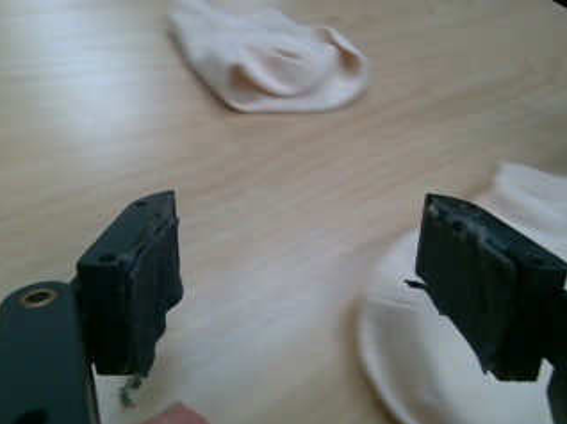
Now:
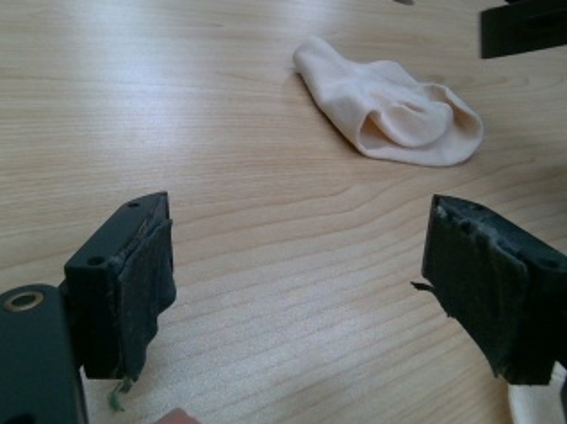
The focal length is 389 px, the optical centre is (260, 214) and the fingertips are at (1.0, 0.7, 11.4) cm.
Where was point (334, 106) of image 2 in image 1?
[203, 64]
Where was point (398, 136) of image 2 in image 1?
[273, 86]
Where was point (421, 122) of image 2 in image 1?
[297, 68]
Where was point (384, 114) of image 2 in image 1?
[255, 66]
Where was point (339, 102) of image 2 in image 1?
[207, 59]
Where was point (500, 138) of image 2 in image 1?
[393, 72]
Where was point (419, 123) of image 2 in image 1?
[296, 70]
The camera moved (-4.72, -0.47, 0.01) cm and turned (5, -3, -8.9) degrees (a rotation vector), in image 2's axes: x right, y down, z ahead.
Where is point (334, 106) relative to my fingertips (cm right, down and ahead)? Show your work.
Match in image 1: (203, 64)
Lens distortion: small
Without the rotation = (203, 64) rotated by (-5, 3, 8.9) degrees = (245, 97)
Parallax in x = 245 - 334 = -89 px
Pixels from centre = 245 - 260 = -15 px
Depth = (focal length * move right - pixels from centre * move ahead) / parallax = (389 * (-4.72) - (-15) * 0.01) / (-89) = (-1836.08 - (-0.15)) / (-89) = -1835.93 / (-89) = 20.6 cm
Right of the camera = (x - centre x) * depth / focal length = (334 - 260) * 20.6 / 389 = 3.9 cm
Down from the camera = (y - centre y) * depth / focal length = (106 - 214) * 20.6 / 389 = -5.7 cm
Offset = (right, down, depth) - fingertips = (3.9, -5.7, 20.6) - (1.0, 0.7, 11.4) = (2.9, -6.4, 9.2) cm
Between the fingers? no
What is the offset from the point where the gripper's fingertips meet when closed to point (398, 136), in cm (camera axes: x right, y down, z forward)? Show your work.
Match in image 1: (273, 86)
Lens distortion: small
Without the rotation = (273, 86) rotated by (-5, 3, 8.9) degrees = (310, 127)
Parallax in x = 310 - 398 = -88 px
Pixels from centre = 310 - 260 = 50 px
Depth = (focal length * move right - pixels from centre * move ahead) / parallax = (389 * (-4.72) - 50 * 0.01) / (-88) = (-1836.08 - 0.5) / (-88) = -1836.58 / (-88) = 20.9 cm
Right of the camera = (x - centre x) * depth / focal length = (398 - 260) * 20.9 / 389 = 7.4 cm
Down from the camera = (y - centre y) * depth / focal length = (136 - 214) * 20.9 / 389 = -4.2 cm
Offset = (right, down, depth) - fingertips = (7.4, -4.2, 20.9) - (1.0, 0.7, 11.4) = (6.4, -4.9, 9.5) cm
Between the fingers? no
